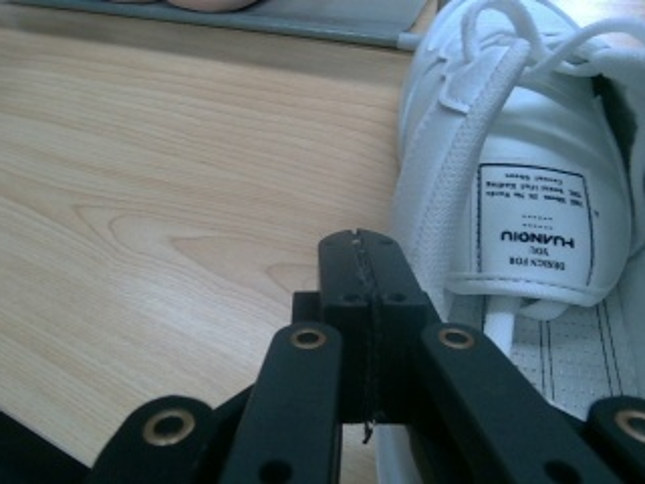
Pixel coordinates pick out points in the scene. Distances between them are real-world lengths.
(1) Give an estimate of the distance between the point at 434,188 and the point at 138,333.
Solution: About 14.6 cm
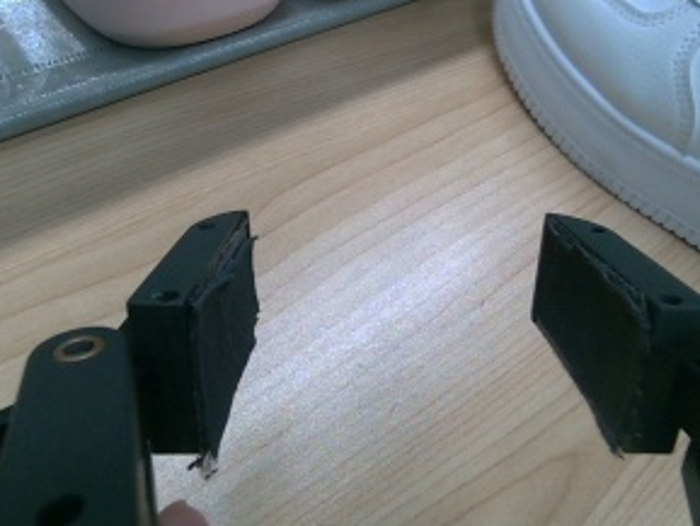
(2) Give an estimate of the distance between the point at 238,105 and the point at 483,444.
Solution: About 15.7 cm
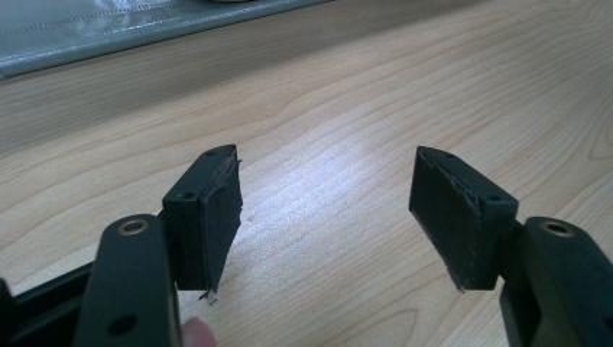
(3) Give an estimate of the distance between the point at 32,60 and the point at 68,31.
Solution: About 2.6 cm
